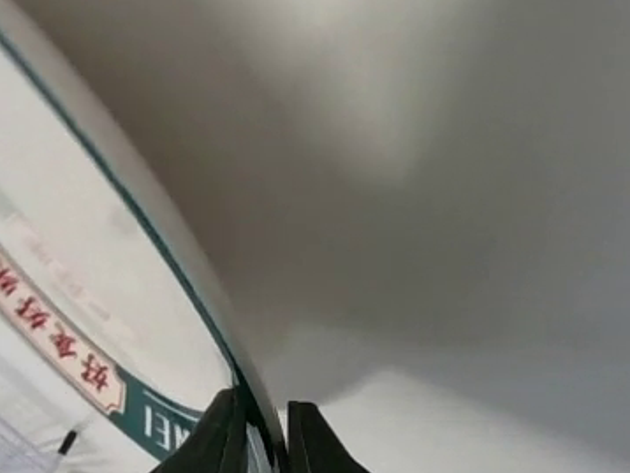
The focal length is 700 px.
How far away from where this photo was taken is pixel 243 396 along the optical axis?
0.137 meters

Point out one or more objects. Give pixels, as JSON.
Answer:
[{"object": "dark-banded plate", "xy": [18, 238]}]

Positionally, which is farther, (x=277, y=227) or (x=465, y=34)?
(x=277, y=227)

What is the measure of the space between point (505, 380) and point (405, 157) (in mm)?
53

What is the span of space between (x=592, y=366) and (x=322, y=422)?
0.161 feet

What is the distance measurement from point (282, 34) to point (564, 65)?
44mm

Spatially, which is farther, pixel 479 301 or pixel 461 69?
pixel 479 301

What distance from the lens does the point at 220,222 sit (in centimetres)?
15.8

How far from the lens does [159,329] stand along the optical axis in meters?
0.189

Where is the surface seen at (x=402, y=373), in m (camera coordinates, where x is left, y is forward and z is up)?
(-0.020, 0.157, -0.031)

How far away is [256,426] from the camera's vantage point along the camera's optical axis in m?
0.136

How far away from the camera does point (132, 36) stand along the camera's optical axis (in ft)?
0.437

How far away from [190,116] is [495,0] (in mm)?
67

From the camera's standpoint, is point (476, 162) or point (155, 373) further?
point (155, 373)

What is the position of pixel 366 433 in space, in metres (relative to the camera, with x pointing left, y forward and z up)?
(-0.014, 0.186, -0.054)

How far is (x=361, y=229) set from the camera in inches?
5.27

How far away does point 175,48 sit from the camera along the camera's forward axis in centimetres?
12.9

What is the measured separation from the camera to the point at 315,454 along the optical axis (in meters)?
0.104
